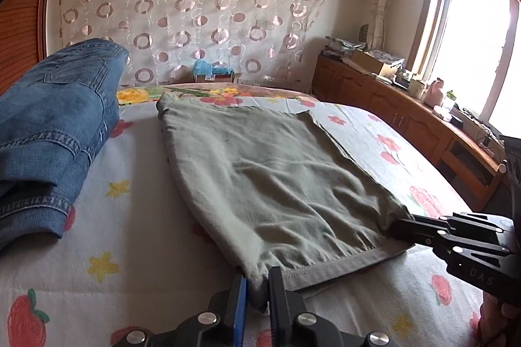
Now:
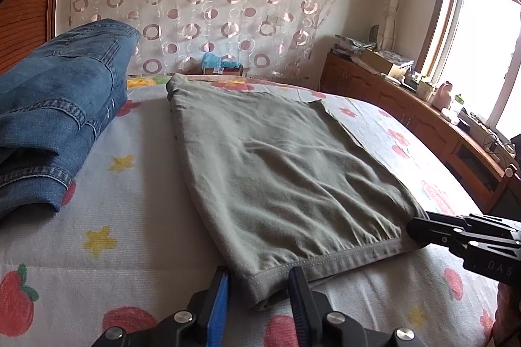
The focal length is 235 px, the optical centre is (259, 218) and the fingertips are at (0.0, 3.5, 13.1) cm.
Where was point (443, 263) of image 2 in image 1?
[430, 270]
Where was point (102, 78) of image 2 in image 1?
[93, 106]
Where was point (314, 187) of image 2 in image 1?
[301, 206]
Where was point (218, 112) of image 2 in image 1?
[207, 132]
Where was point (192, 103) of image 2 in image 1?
[183, 123]
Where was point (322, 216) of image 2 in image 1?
[308, 232]
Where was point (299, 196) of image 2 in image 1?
[286, 216]
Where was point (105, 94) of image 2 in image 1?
[96, 121]
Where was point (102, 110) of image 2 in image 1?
[95, 136]
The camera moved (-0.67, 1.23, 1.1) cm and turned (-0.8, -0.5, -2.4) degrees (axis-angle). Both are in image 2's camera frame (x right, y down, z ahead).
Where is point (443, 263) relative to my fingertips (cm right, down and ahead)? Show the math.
Same point in image 1: (430, 270)
Lens distortion: too large to triangulate
Estimated depth ~ 16.4 cm
Right of the camera ~ 16.9 cm
Down from the camera ~ 4.2 cm
Offset = (right, down, depth) - fingertips = (16.9, 4.2, 16.4) - (0.0, 3.5, 13.1) = (16.9, 0.7, 3.3) cm
Between the fingers? no
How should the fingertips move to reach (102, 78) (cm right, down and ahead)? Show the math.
Same point in image 1: (93, 106)
Lens distortion: too large to triangulate
Estimated depth ~ 14.2 cm
Right of the camera ~ -13.6 cm
Down from the camera ~ -12.1 cm
Offset = (right, down, depth) - fingertips = (-13.6, -12.1, 14.2) - (0.0, 3.5, 13.1) = (-13.6, -15.6, 1.1) cm
Between the fingers? no
